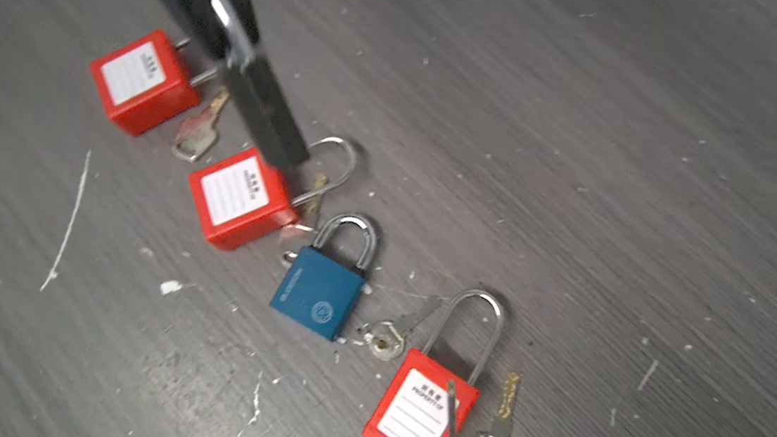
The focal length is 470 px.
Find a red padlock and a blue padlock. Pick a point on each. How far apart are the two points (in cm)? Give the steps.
Red padlock: pixel (407, 428), depth ≈ 21.8 cm
Blue padlock: pixel (318, 293), depth ≈ 23.9 cm
Difference in the image plane ≈ 7.5 cm
Depth difference = 23.9 − 21.8 = 2.1 cm
Distance = √(difference in the image plane² + depth difference²) = √(7.5² + 2.1²) = 7.8 cm
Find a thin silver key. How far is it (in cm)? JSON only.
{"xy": [383, 334], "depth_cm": 24.6}
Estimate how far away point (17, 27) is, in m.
0.302
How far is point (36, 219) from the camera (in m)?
0.272
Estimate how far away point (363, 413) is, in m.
0.240
